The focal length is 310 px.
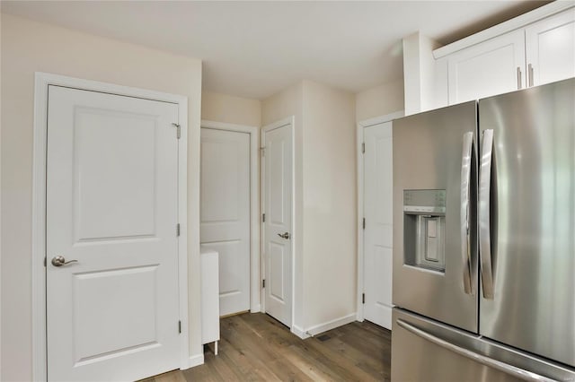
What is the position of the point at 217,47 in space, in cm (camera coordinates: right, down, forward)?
(-52, -107, 230)

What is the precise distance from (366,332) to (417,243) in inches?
68.5

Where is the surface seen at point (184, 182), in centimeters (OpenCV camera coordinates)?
(-80, -7, 241)

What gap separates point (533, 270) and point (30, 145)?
8.96 feet

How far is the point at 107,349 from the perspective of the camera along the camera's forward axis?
2.12m

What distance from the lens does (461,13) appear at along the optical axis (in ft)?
5.98

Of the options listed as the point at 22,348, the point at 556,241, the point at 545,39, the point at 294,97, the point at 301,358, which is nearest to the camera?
the point at 556,241

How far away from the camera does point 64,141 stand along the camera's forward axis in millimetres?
2002

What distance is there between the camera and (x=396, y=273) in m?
1.73

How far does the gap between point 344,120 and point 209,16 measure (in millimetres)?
1773

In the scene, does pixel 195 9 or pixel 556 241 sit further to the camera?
pixel 195 9

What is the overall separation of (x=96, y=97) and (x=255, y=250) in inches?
86.8

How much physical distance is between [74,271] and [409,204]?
2151mm

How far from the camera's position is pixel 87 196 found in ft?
6.79

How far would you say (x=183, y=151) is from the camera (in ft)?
7.91

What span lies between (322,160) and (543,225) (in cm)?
201

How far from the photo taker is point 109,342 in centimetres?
213

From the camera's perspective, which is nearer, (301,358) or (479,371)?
(479,371)

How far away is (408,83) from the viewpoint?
2092 mm

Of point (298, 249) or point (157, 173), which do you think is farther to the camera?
point (298, 249)

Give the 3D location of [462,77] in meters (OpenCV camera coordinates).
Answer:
(1.09, -0.71, 1.92)

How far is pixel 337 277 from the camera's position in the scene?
3168mm

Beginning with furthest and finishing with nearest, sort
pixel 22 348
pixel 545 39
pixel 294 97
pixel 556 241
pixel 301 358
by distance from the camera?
pixel 294 97
pixel 301 358
pixel 22 348
pixel 545 39
pixel 556 241
